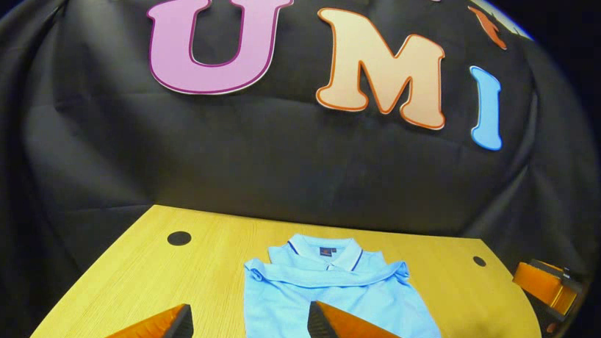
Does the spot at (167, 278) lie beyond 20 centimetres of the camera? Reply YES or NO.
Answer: YES
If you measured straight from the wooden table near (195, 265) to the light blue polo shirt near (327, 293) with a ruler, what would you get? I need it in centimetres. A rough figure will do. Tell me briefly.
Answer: Just about 24 centimetres.
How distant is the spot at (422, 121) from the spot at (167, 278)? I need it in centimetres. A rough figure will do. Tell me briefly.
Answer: Approximately 64 centimetres.
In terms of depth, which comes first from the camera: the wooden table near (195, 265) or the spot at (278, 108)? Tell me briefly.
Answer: The nearer one is the wooden table near (195, 265).
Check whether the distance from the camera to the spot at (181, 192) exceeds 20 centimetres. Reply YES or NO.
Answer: YES
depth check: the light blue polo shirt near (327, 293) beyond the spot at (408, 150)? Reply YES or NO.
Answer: NO
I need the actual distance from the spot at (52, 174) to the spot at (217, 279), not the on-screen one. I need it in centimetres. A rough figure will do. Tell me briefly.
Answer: Just about 58 centimetres.
